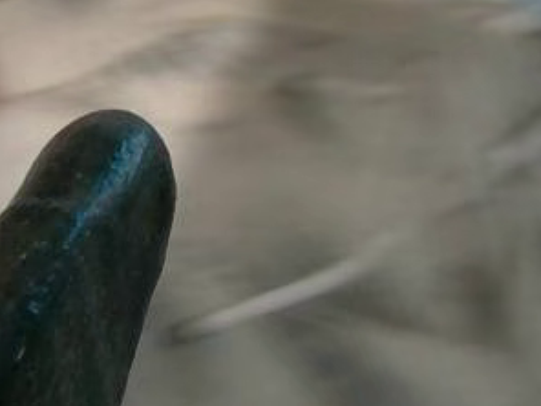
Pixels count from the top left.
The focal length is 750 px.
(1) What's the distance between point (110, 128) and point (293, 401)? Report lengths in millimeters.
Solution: about 844 mm
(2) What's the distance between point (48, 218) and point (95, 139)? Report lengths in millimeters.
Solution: about 19 mm
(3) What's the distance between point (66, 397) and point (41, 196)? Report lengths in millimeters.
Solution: about 21 mm
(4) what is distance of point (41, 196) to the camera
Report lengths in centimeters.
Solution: about 8.1 cm
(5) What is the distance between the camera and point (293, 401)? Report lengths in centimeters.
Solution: about 90.4 cm
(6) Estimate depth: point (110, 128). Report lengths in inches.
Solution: about 3.8 in
